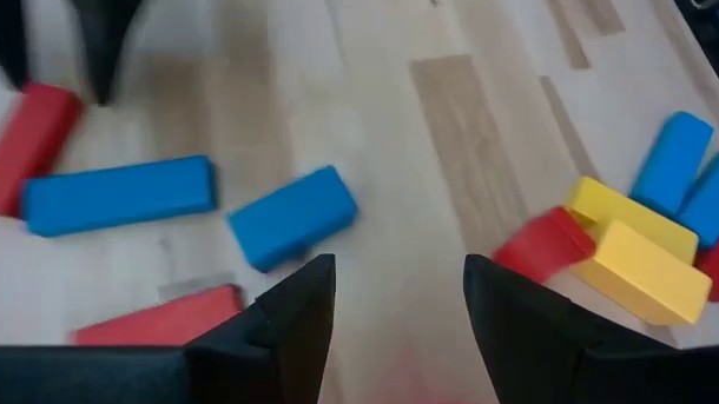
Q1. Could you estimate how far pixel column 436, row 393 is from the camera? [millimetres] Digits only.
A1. 197

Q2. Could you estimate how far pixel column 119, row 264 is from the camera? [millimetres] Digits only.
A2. 205

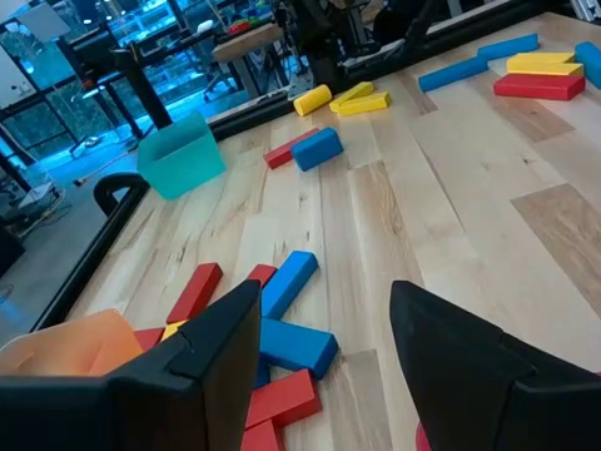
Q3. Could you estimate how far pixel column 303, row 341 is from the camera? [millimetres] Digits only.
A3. 287

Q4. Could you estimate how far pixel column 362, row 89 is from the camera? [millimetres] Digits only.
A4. 666

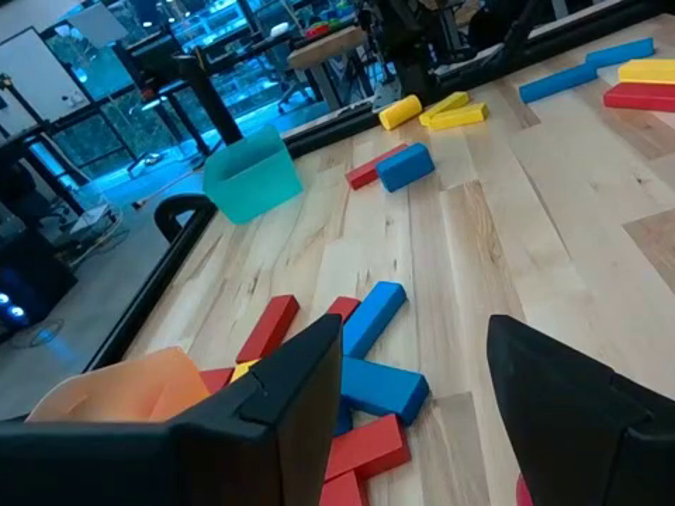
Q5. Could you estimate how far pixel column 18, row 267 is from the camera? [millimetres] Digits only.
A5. 3396

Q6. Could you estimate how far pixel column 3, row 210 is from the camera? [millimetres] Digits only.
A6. 3746

